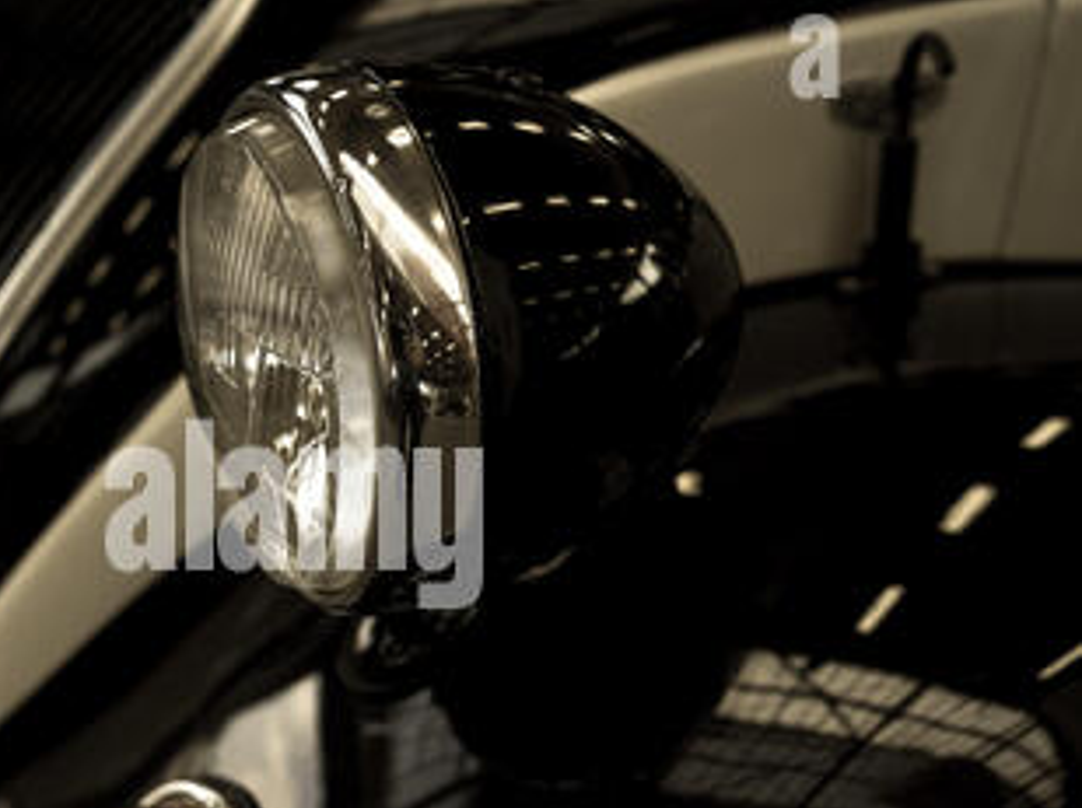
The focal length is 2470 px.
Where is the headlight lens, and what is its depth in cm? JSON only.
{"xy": [327, 313], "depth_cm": 87.8}
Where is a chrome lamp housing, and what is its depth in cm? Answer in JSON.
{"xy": [446, 306], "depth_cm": 86.3}
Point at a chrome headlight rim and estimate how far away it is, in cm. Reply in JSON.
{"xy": [383, 278], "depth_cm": 86.2}
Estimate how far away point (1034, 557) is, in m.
0.952
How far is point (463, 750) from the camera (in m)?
1.005
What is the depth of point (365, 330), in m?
0.864
